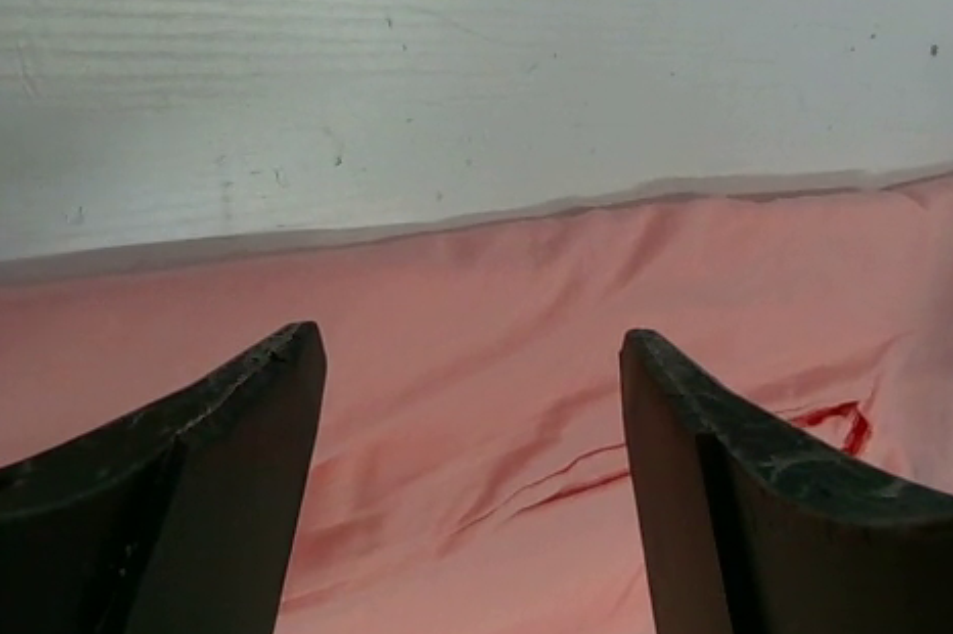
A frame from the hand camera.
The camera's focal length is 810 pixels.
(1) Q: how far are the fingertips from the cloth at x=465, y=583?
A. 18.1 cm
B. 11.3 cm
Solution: A
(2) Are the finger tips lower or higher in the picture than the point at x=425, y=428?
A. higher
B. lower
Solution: A
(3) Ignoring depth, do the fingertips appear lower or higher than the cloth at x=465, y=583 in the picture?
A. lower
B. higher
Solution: B
